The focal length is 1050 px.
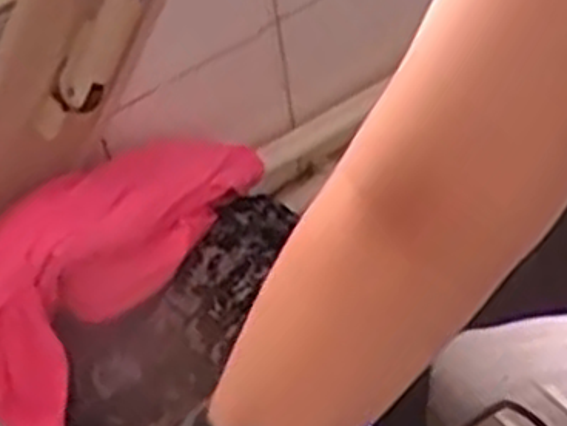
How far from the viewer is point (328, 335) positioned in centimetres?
44.1

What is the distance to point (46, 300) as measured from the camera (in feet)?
2.020

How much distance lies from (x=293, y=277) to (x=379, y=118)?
79 mm

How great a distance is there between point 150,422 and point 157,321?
0.207ft

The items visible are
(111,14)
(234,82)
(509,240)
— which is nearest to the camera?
(509,240)

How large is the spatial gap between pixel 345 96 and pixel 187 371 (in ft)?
0.878

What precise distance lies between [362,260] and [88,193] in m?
0.251

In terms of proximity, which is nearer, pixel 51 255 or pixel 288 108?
pixel 51 255

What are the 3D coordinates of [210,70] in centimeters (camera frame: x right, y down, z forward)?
(-4.9, -9.5, 71.1)

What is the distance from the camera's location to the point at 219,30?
2.293 ft

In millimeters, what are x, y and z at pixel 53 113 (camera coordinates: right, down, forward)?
(-135, -58, 622)

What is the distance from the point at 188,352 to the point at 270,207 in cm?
12.6

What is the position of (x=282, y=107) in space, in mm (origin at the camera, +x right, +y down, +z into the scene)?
(0, -78, 778)

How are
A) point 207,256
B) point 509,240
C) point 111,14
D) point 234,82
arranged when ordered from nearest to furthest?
point 509,240 → point 111,14 → point 207,256 → point 234,82

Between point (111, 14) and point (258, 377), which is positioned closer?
point (258, 377)

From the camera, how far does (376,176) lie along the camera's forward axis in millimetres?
419

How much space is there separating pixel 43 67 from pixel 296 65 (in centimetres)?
22.3

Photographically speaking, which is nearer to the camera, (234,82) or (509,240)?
(509,240)

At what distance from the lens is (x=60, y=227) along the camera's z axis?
24.20 inches

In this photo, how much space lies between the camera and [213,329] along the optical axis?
2.145 ft

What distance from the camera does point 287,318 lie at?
1.481 feet

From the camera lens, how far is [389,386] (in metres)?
0.465

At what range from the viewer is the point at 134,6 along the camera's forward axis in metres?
0.606
